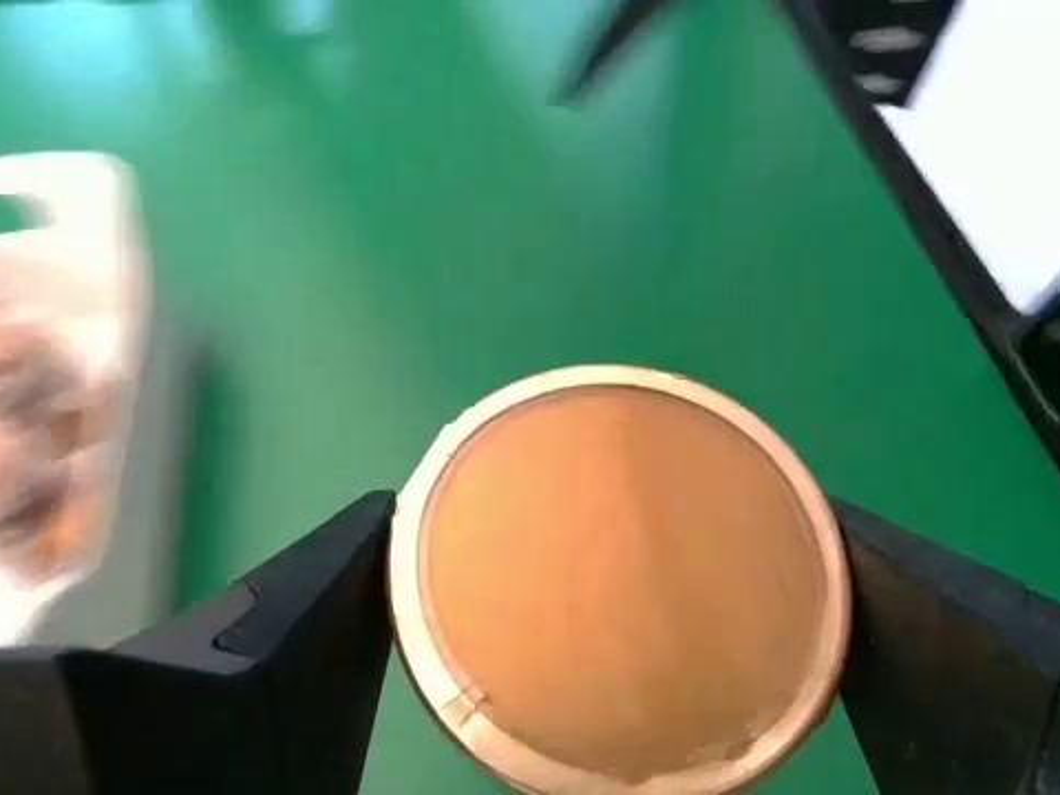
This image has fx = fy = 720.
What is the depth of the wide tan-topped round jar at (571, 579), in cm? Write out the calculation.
Real size ≈ 5.6 cm
Opposite edges: (391, 579), (851, 579)
Size in pixels = 851 − 391 = 460 px
Depth = focal length × real size / size in pixels = 720 × 5.6 / 460 = 8.8 cm
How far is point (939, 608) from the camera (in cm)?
7.1
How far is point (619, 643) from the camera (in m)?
0.084
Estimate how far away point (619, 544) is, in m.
0.090
